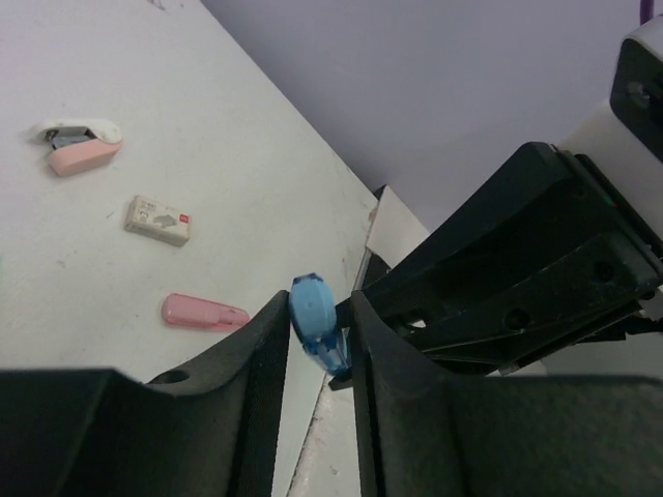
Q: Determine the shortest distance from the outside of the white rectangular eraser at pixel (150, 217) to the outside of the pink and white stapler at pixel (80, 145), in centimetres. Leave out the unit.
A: 3.8
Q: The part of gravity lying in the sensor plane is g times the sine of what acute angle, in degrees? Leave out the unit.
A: 55
